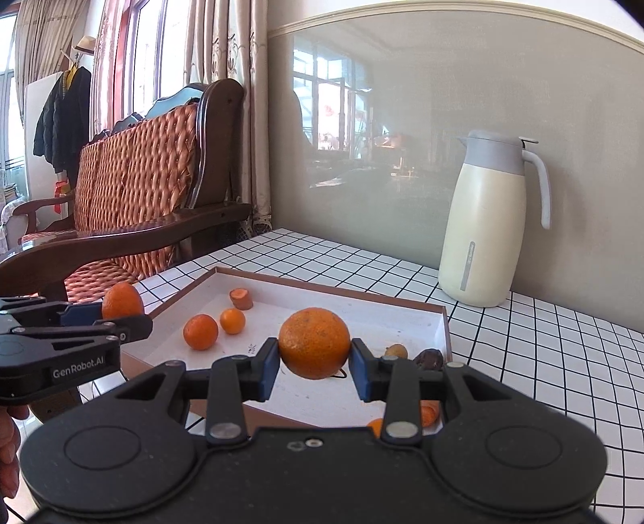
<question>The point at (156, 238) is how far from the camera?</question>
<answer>approximately 56.5 cm</answer>
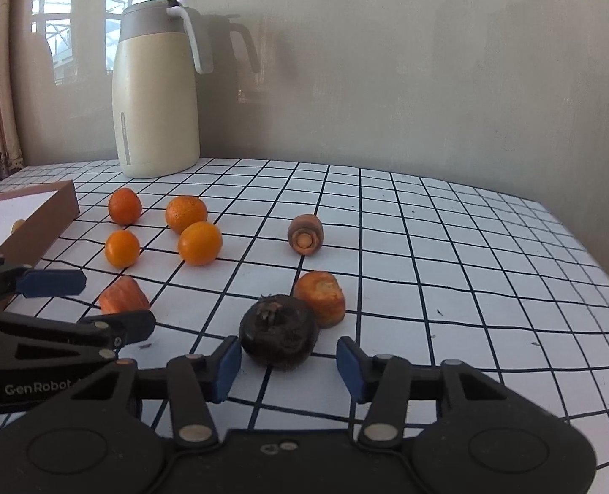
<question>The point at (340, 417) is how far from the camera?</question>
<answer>approximately 14.0 cm</answer>
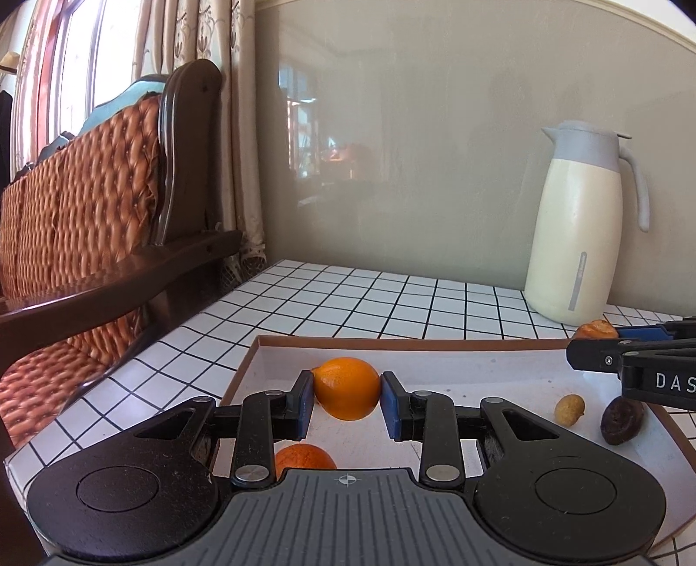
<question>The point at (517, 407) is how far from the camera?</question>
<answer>approximately 8.7 cm</answer>
